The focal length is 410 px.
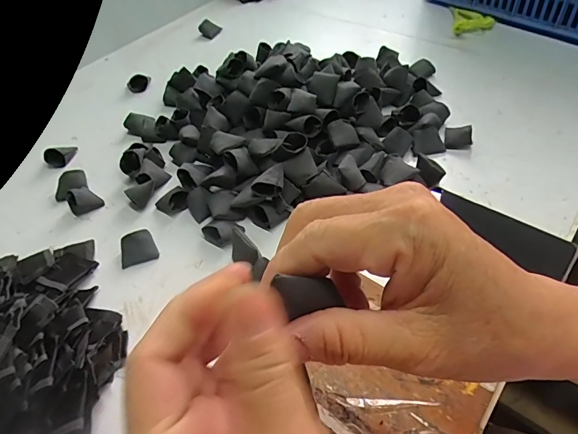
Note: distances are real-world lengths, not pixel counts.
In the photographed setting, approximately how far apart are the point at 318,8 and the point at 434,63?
0.334m

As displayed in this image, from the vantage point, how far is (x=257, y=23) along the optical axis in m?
0.873

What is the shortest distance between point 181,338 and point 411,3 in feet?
2.934

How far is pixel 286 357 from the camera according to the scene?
0.125 metres

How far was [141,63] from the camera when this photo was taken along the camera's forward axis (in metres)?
0.801

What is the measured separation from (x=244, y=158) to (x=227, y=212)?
2.89 inches

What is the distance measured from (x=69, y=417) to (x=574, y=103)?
0.726 m

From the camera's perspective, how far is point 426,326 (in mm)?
138

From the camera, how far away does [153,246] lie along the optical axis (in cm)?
47.5

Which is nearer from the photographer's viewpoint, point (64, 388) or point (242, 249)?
point (64, 388)

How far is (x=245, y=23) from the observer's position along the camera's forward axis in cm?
87.8

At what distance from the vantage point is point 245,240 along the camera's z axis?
0.440m

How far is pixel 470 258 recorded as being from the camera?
13.4 cm

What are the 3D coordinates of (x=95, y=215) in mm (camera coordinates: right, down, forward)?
(-252, -1, 531)

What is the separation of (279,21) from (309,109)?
453mm

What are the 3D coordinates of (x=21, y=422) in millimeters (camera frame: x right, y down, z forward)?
(-210, 161, 319)

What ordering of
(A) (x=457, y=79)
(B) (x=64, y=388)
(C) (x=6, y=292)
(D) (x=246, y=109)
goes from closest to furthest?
(B) (x=64, y=388), (C) (x=6, y=292), (D) (x=246, y=109), (A) (x=457, y=79)

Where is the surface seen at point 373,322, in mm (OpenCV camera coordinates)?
(30, 38, 145)

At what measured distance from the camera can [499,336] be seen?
13.7 cm

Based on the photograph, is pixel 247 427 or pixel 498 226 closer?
pixel 247 427

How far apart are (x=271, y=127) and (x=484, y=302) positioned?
0.450 m

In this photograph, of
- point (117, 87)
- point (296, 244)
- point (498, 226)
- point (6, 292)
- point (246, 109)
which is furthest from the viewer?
point (117, 87)
